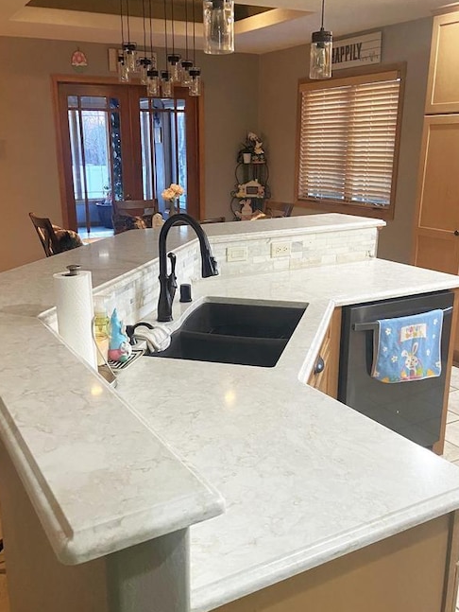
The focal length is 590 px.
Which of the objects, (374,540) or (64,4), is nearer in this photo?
(374,540)

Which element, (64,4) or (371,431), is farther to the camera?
(64,4)

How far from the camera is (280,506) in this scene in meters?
1.01

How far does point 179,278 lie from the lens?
256 centimetres

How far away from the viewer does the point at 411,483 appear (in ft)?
3.56

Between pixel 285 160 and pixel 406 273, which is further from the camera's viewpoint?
pixel 285 160

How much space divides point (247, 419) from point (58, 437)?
599mm

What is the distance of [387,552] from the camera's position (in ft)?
3.36

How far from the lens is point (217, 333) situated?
249 cm

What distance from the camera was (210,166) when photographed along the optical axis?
6.77m

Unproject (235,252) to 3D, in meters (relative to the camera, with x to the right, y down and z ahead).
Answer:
(0.03, -0.26, 2.91)

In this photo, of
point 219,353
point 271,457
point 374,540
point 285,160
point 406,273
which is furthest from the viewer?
point 285,160

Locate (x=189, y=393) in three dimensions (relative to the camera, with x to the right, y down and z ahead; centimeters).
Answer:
(-10, 22, 152)

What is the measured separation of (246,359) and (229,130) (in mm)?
5233

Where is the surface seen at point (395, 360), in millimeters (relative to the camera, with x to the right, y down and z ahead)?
(716, 237, 2563)

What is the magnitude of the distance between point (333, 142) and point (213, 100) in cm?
157

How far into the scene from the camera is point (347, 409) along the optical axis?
140cm

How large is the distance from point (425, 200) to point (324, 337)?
2.61 metres

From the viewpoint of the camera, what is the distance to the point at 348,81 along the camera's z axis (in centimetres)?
558

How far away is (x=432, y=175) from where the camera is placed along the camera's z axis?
4289 millimetres

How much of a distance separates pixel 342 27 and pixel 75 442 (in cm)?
529

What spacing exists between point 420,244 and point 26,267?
3294mm

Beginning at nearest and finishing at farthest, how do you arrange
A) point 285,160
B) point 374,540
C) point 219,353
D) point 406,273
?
point 374,540, point 219,353, point 406,273, point 285,160
